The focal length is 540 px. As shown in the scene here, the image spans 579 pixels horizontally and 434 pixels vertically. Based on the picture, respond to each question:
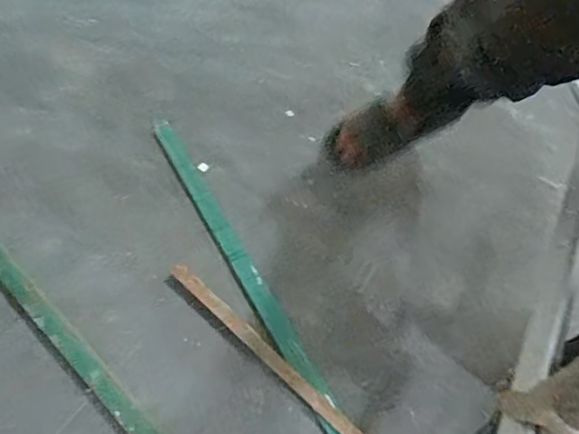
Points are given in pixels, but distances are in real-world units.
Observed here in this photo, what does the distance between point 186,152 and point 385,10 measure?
75.5 centimetres

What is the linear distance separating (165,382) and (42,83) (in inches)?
28.91

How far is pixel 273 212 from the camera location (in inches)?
43.12

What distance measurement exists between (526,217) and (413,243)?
25.6cm

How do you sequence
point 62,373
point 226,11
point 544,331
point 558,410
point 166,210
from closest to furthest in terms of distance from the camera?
point 558,410
point 544,331
point 62,373
point 166,210
point 226,11

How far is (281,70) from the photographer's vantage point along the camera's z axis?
1314 mm

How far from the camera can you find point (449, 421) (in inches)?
38.00

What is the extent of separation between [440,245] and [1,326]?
85.0cm

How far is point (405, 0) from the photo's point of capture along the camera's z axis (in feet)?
4.952

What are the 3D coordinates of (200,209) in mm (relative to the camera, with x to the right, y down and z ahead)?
(-179, -17, 1061)

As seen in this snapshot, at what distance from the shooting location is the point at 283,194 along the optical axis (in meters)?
1.124

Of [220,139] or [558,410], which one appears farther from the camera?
[220,139]

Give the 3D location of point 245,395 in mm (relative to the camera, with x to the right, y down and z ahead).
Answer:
(-75, 289, 907)

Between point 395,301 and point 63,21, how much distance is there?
103.6cm

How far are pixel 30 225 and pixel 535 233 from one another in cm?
102.2

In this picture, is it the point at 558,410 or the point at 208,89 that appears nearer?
the point at 558,410

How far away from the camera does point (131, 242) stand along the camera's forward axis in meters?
1.013

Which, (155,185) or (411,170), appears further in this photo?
(411,170)

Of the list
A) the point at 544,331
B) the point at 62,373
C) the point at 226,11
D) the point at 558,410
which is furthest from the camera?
the point at 226,11

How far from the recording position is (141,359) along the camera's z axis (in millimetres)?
903

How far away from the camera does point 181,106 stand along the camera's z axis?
47.14 inches

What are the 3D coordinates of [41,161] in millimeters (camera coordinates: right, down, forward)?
(-520, -115, 1071)

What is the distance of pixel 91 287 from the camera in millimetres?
960
